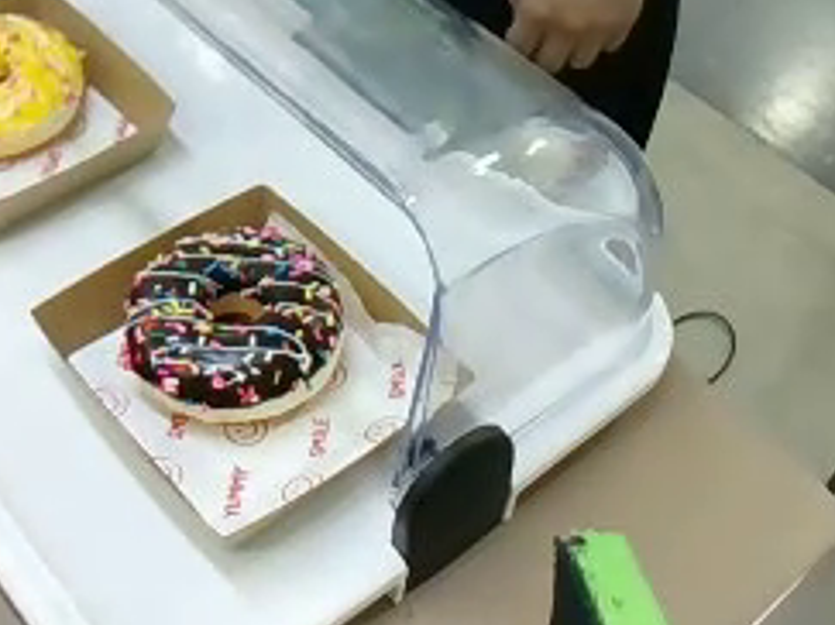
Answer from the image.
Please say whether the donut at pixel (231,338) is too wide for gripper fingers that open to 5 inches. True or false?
False.

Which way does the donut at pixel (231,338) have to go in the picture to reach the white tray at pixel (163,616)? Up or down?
Down.

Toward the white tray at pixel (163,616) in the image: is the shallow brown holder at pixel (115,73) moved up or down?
Down.

